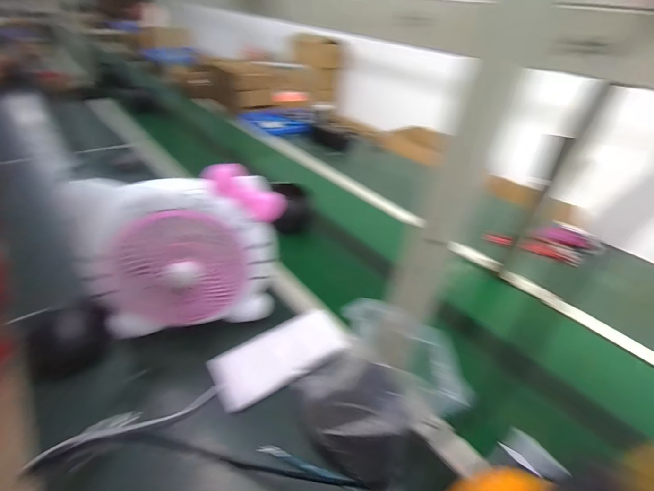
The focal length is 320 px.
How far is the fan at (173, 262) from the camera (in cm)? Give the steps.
Edge pixels: (64, 205), (286, 205)
True size ≈ 35.4 cm
Size in pixels = 286 - 64 = 222 px
Distance = focal length × true size / size in pixels = 320 × 35.4 / 222 = 51.0 cm
